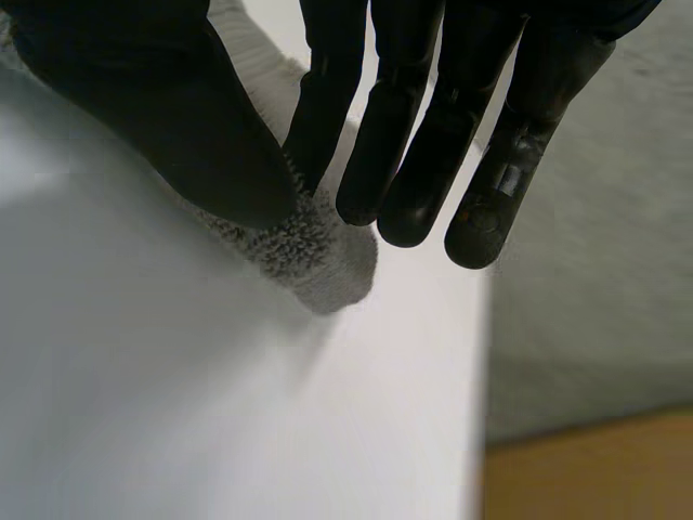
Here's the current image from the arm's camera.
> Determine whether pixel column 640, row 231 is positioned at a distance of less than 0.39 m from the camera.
no
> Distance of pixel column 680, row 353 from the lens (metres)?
0.697 m
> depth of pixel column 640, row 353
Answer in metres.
0.719 m
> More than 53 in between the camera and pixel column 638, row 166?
no
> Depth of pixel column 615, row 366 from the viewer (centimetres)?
74.7 cm
